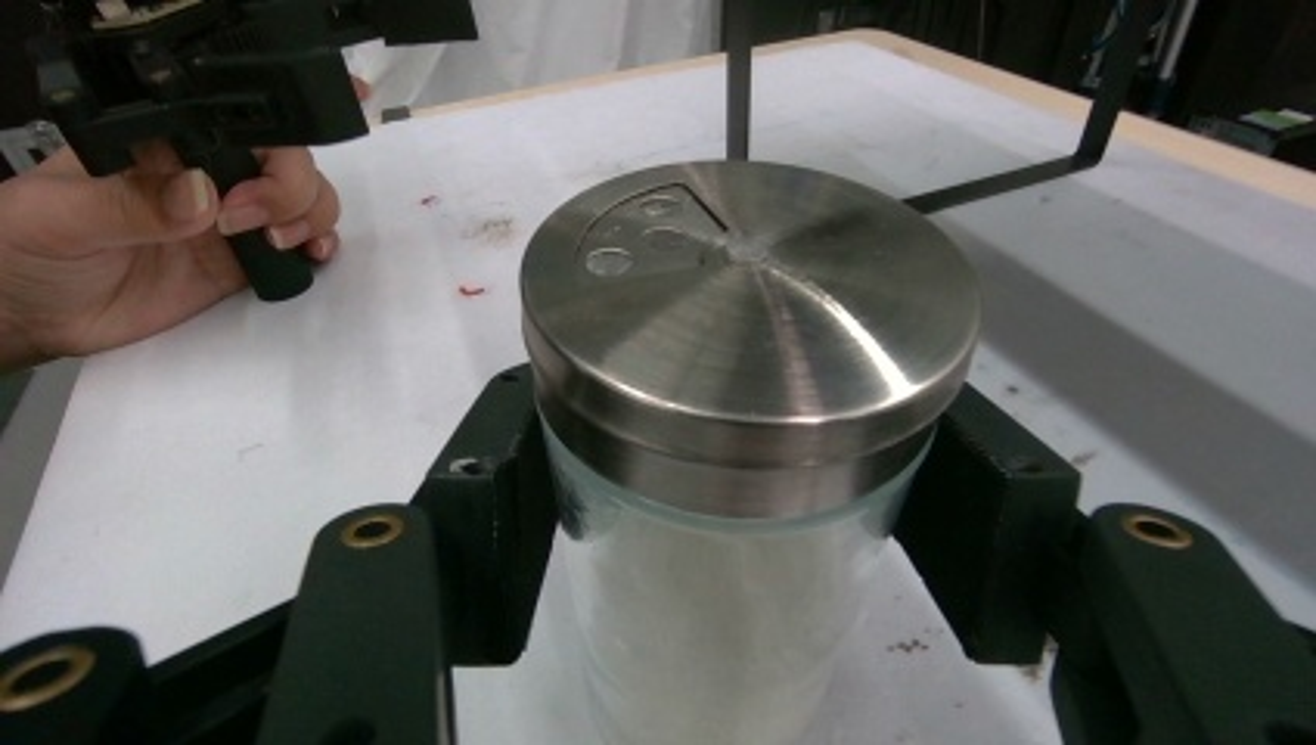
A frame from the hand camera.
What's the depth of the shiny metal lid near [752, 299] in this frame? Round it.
6 cm

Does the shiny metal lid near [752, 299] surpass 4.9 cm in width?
no

